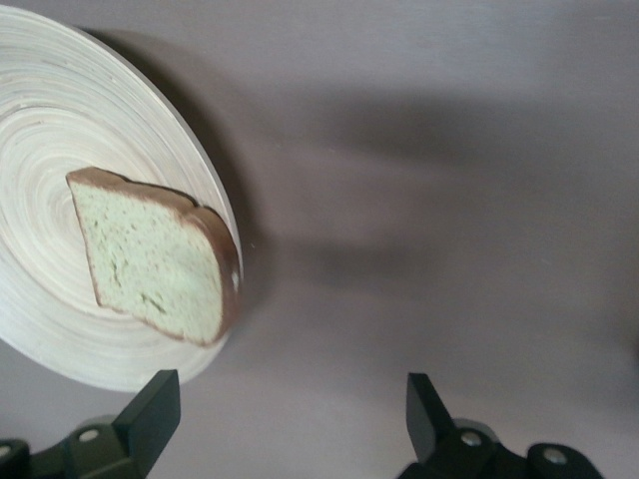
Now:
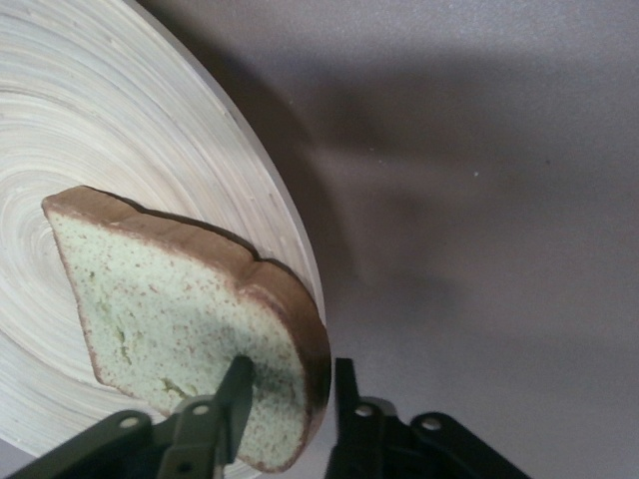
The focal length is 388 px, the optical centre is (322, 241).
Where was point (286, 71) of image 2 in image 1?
[215, 93]
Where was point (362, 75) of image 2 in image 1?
[258, 95]
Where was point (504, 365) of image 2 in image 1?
[366, 278]
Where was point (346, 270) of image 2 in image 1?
[262, 217]
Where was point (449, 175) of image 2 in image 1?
[313, 152]
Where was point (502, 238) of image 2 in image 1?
[349, 190]
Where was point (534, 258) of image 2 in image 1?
[369, 203]
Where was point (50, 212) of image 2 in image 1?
[71, 181]
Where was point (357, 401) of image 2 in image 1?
on the gripper
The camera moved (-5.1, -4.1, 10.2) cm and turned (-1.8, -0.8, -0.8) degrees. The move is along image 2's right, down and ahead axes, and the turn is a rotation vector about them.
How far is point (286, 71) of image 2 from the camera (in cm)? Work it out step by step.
Match in image 1: (215, 93)
Lens distortion: small
Without the rotation = (215, 93) rotated by (1.8, 0.8, 0.8) degrees = (222, 78)
Parallax in x = 222 − 286 = -64 px
Pixels from centre = 222 − 322 = -100 px
Depth = (focal length × move right − pixels from centre × move ahead) / parallax = (388 × (-5.1) − (-100) × 10.2) / (-64) = (-1978.8 − (-1020)) / (-64) = -958.8 / (-64) = 15.0 cm
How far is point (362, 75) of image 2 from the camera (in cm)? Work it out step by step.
Match in image 1: (258, 95)
Lens distortion: small
Without the rotation = (258, 95) rotated by (1.8, 0.8, 0.8) degrees = (265, 80)
Parallax in x = 265 − 362 = -97 px
Pixels from centre = 265 − 322 = -57 px
Depth = (focal length × move right − pixels from centre × move ahead) / parallax = (388 × (-5.1) − (-57) × 10.2) / (-97) = (-1978.8 − (-581.4)) / (-97) = -1397.4 / (-97) = 14.4 cm
